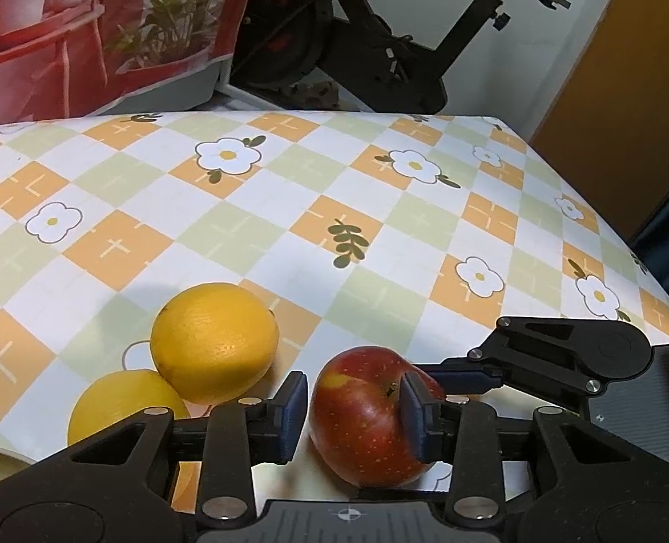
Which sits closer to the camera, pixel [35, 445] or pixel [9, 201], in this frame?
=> pixel [35, 445]
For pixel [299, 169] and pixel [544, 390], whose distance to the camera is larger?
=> pixel [299, 169]
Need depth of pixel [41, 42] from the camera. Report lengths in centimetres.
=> 56.0
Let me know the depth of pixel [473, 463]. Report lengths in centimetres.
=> 7.1
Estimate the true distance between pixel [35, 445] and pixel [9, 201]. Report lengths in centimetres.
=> 19.0
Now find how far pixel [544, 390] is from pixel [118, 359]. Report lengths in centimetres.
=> 21.5
